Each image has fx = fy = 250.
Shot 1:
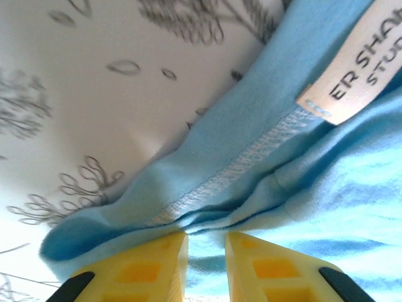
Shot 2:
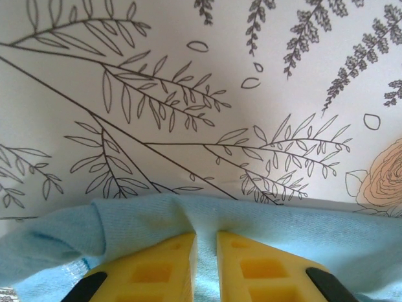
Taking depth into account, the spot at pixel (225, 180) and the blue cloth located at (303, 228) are 0.039 m apart.
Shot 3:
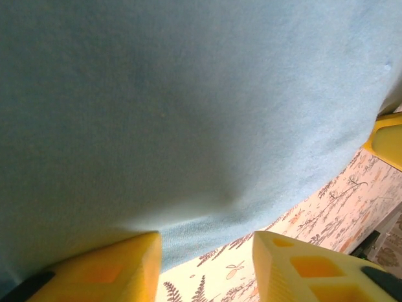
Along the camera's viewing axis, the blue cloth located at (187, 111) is 0.071 m out.
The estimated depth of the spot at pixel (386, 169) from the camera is 0.310 m.
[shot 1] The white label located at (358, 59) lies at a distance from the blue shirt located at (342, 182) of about 0.036 m.
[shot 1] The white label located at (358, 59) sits 0.056 m from the camera.
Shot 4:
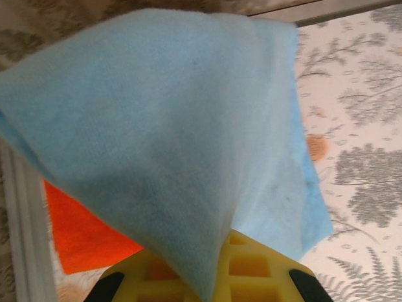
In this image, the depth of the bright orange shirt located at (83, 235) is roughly 0.259 m.
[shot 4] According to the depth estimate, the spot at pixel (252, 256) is 0.071 m from the camera.
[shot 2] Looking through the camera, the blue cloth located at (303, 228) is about 0.095 m away.
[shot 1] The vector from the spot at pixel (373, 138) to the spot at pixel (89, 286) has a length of 0.080 m.
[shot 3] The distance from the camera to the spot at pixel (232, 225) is 0.113 m.
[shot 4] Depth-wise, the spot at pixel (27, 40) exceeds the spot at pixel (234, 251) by 0.213 m.
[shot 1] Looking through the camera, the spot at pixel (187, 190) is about 0.074 m away.
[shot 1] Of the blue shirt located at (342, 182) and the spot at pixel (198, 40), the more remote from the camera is the blue shirt located at (342, 182).
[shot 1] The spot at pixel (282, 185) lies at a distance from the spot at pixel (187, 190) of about 0.028 m.
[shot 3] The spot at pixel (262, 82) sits 0.081 m from the camera.
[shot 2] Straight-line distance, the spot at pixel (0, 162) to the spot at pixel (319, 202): 0.104 m.
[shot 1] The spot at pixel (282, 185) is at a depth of 0.076 m.
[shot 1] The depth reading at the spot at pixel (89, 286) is 0.058 m.
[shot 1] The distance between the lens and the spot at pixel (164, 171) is 0.068 m.
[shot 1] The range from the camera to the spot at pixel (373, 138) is 0.067 m.
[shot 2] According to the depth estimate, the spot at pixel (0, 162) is 0.063 m from the camera.
